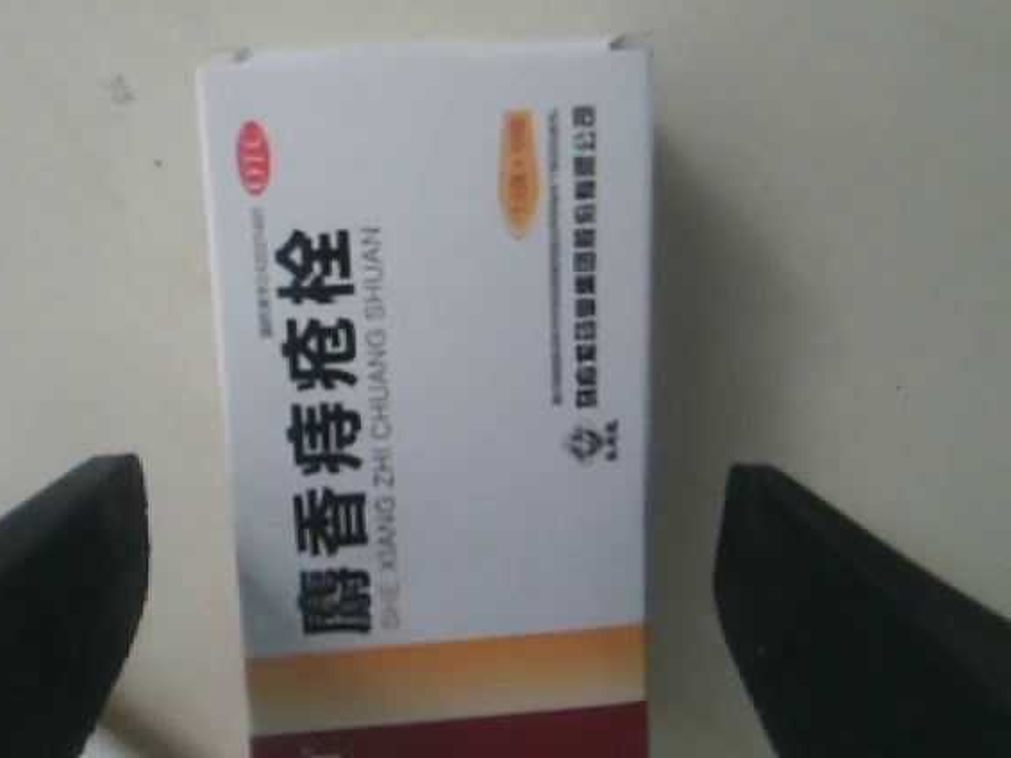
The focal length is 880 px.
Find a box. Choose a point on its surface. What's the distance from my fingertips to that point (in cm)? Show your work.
Where the fingertips would meet: pixel (448, 523), depth ≈ 12.0 cm
Box: pixel (431, 349), depth ≈ 11.6 cm
Ahead = object depth - fingertip depth = 11.6 - 12.0 = -0.4 cm
Right of the fingertips ≈ -0.2 cm
Down from the fingertips ≈ -2.4 cm
Distance = √(ahead² + right² + down²) = √((-0.4)² + (-0.2)² + (-2.4)²) = 2.4 cm
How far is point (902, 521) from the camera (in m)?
0.16
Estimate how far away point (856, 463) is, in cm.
15.9
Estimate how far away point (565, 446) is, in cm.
12.0
